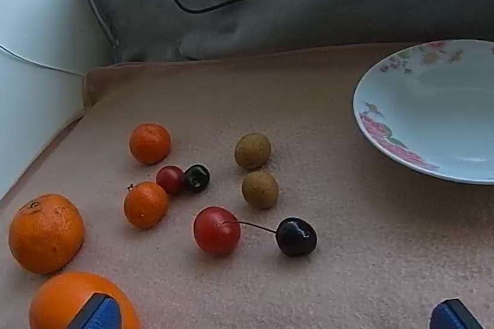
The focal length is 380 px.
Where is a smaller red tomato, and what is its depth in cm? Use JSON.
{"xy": [214, 227], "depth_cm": 23.1}
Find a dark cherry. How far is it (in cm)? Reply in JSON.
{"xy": [197, 175], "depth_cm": 29.1}
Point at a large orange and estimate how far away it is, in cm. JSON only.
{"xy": [45, 235], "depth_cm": 25.9}
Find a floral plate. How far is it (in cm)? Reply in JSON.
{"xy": [457, 110], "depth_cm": 26.5}
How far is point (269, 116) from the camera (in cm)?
34.3
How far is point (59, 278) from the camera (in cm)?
19.3
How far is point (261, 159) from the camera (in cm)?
28.8
